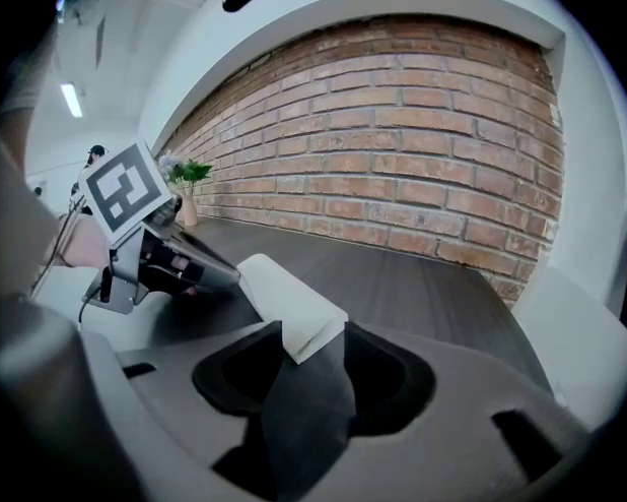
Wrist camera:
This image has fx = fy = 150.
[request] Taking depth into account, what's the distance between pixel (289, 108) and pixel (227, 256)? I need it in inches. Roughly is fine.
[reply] About 18 inches.
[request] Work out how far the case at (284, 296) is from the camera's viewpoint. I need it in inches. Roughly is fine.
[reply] About 6 inches.
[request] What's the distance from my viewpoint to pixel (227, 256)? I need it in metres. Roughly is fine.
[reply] About 0.29 metres.
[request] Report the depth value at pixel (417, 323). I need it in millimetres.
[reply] About 146 millimetres.
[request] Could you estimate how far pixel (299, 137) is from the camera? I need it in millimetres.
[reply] About 387 millimetres.
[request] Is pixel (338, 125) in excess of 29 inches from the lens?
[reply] No.
